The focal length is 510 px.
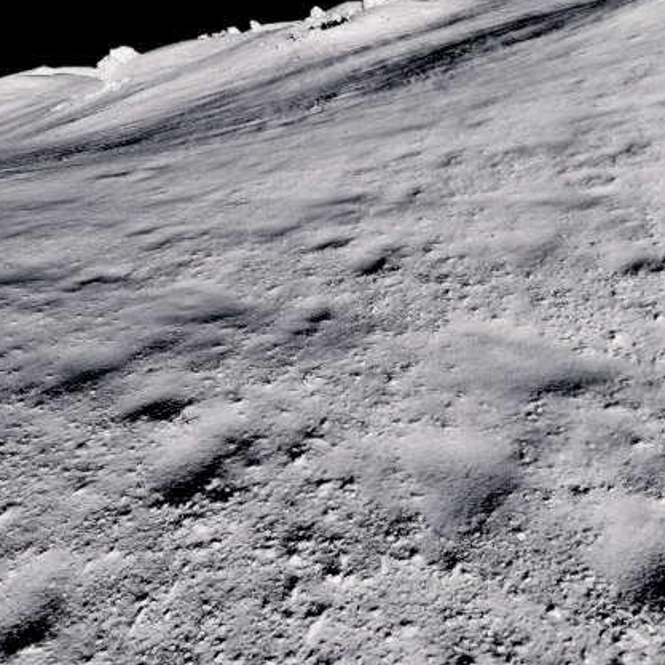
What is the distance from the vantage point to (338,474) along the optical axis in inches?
166

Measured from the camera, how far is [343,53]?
3682 centimetres

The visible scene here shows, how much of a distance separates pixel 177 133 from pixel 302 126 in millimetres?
9403

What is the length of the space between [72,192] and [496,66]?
45.2 feet

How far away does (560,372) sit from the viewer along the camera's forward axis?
16.9 ft

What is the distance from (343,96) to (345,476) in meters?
17.8

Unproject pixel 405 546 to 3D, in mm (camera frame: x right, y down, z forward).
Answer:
(482, 1427, 3660)

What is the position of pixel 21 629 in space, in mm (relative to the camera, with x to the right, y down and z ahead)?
(-1942, 1827, 3244)

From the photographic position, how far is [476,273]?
267 inches

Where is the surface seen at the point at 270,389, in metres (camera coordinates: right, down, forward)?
(-0.63, 0.55, 5.12)

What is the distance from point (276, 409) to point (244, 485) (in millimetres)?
907

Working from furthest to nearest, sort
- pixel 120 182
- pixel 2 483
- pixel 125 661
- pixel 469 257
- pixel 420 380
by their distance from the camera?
1. pixel 120 182
2. pixel 469 257
3. pixel 420 380
4. pixel 2 483
5. pixel 125 661

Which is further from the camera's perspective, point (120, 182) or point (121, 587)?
point (120, 182)

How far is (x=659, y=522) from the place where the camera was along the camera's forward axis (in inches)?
147

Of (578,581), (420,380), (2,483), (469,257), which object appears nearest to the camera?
(578,581)

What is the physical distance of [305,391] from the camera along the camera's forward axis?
5080mm

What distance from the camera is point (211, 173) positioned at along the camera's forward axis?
12757 millimetres

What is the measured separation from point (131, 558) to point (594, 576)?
301 cm

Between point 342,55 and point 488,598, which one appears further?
point 342,55

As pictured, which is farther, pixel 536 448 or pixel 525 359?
pixel 525 359

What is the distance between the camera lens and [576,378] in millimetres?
5048

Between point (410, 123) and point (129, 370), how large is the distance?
10256 millimetres

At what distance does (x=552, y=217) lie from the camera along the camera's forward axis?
7.71 metres
